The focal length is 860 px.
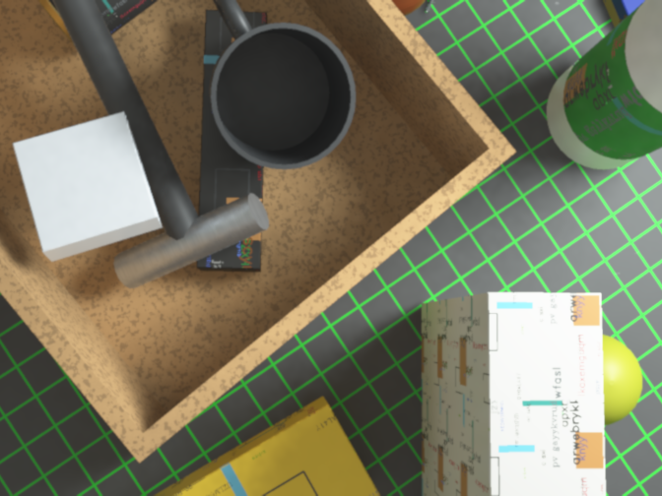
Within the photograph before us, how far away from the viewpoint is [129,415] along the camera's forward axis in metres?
0.519

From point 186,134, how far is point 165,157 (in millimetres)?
69

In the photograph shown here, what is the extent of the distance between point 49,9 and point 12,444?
1.015 ft

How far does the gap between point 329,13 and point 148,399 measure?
0.307m

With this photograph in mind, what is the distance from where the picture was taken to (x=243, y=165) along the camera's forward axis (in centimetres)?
61.7

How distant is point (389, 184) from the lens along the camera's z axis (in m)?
0.658

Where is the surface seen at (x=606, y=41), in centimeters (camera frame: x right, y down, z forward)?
(18.0, -13.5, 56.2)

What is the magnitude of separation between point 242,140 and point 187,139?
6.1cm

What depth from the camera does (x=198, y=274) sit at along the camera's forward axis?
2.110 feet

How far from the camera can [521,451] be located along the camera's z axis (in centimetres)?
43.9

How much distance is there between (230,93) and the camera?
1.978 ft

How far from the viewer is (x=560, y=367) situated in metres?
0.444

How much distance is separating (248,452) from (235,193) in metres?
0.180

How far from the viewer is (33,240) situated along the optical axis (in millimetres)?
638

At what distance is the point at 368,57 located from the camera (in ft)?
2.060

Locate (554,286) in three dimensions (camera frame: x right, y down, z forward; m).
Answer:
(0.172, 0.030, 0.661)

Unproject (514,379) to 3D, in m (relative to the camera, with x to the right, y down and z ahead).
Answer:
(0.095, 0.068, 0.442)
